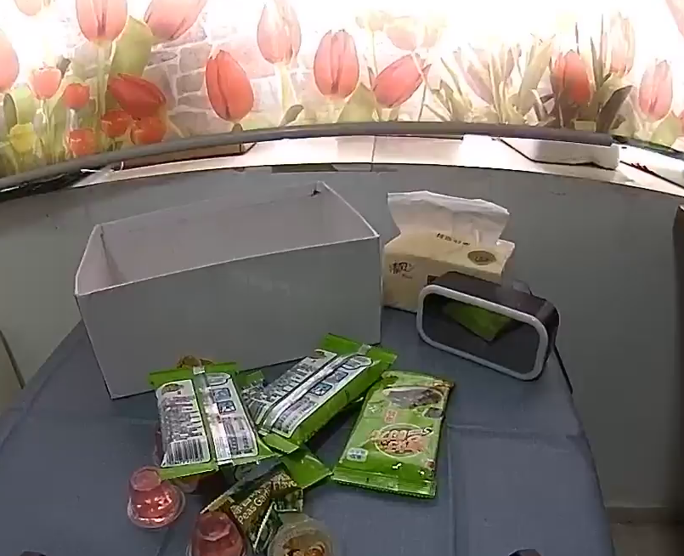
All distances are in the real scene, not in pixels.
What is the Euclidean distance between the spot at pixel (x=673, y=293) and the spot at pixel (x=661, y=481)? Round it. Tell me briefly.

Roughly 45 cm in a straight line.

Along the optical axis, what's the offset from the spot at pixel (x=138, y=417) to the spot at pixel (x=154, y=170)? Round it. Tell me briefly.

Close to 34 cm.

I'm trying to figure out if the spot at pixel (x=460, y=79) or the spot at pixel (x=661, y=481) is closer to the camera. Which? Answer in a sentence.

Pretty sure it's the spot at pixel (x=460, y=79).

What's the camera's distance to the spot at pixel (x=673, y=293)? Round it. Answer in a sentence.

I'd say 74 cm.

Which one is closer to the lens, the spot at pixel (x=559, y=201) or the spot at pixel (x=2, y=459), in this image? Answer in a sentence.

The spot at pixel (x=2, y=459) is closer.

